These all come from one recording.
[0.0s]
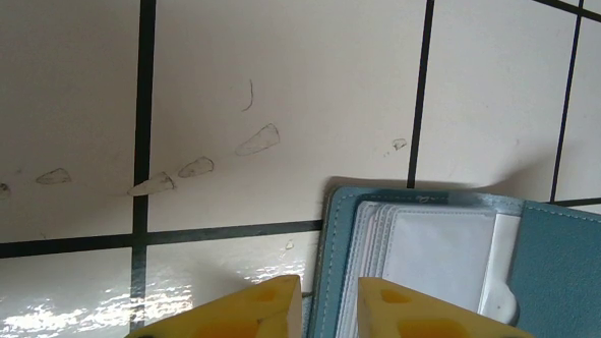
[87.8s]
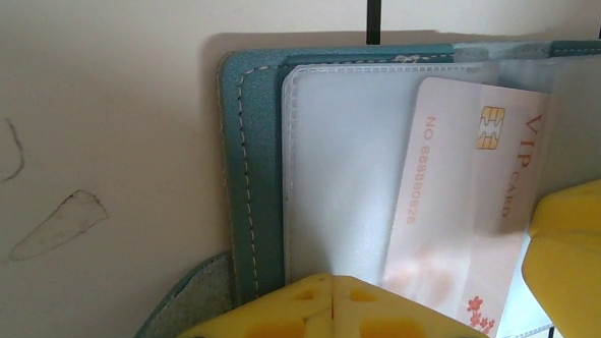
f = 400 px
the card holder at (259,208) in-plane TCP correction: left 1.5 centimetres; up 2.4 centimetres
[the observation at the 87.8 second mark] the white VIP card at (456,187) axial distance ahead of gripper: 2.3 centimetres
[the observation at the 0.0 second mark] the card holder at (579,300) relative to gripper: right 10.6 centimetres; down 5.9 centimetres; forward 5.4 centimetres
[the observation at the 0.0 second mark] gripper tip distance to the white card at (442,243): 7.6 centimetres
